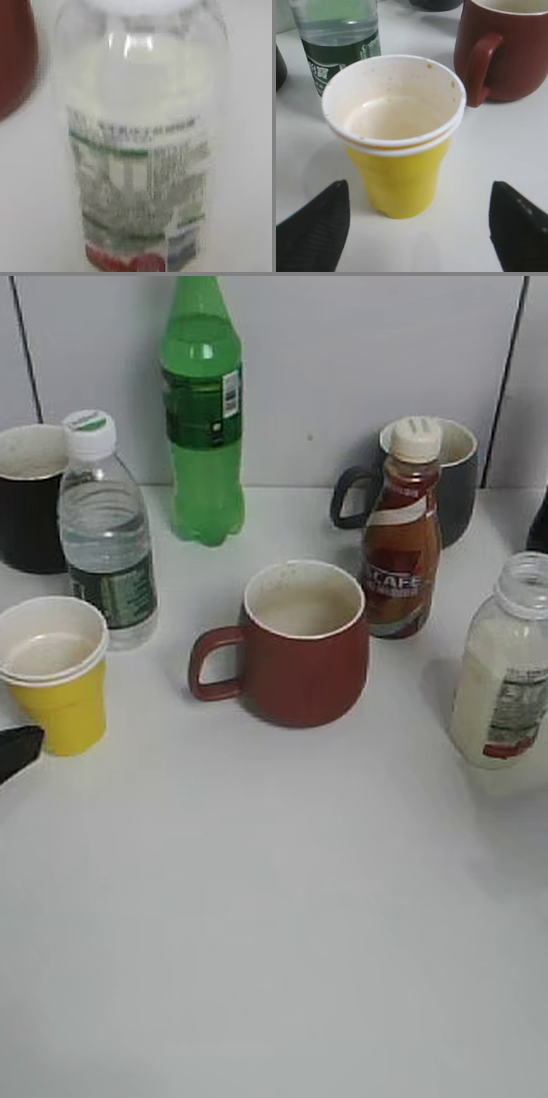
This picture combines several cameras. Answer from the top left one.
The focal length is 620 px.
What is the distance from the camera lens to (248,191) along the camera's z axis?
0.849 feet

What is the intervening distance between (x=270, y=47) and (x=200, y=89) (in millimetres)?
176

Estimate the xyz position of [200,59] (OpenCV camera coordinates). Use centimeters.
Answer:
(1.7, -2.0, 16.2)

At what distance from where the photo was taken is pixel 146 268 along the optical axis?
0.696 ft

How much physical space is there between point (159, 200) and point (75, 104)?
40 mm

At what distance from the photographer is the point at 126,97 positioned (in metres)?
0.159

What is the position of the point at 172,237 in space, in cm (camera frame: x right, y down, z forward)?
(1.2, 3.2, 20.1)

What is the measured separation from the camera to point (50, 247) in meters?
0.242

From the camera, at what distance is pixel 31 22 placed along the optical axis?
28.6 centimetres

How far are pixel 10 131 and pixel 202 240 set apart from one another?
0.360 feet

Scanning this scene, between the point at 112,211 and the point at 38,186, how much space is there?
7.7 centimetres

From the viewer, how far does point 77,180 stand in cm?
19.4

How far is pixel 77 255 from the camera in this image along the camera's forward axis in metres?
0.238

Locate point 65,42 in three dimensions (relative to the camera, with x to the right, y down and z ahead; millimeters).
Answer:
(-19, -25, 166)

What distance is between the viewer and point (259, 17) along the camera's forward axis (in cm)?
34.8

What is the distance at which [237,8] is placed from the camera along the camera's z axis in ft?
1.161

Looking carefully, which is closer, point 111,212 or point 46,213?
point 111,212

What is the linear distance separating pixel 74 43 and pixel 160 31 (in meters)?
0.024

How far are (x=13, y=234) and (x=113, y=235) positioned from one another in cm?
6.1
